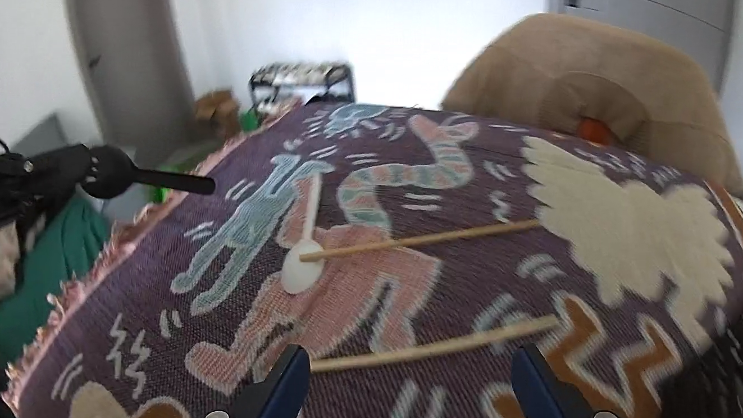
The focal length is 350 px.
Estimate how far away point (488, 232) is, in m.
0.278
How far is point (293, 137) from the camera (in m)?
0.434
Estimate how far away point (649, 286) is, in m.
0.227
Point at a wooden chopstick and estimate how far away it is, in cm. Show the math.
Location: (507, 227)
Edges: (299, 258), (540, 222)
Apparent size = √((540 − 299)² + (258 − 222)²) = 244 px
Real size ≈ 20.2 cm
Depth = focal length × real size / apparent size = 350 × 20.2 / 244 = 29.0 cm
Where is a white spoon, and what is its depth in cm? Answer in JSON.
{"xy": [298, 276], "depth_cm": 24.8}
